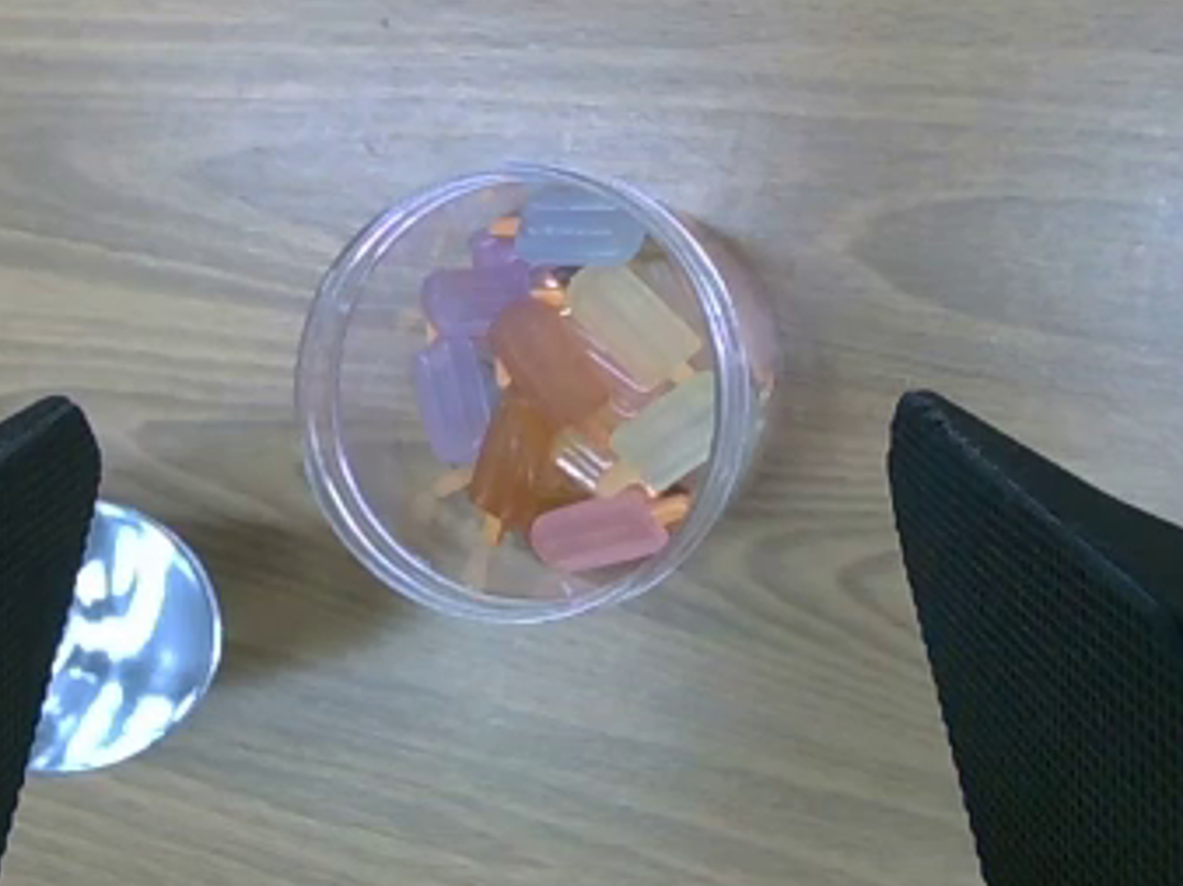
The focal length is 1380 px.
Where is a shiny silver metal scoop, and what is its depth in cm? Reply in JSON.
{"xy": [134, 660], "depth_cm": 25.5}
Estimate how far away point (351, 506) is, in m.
0.26
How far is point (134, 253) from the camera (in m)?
0.34
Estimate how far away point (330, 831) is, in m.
0.32
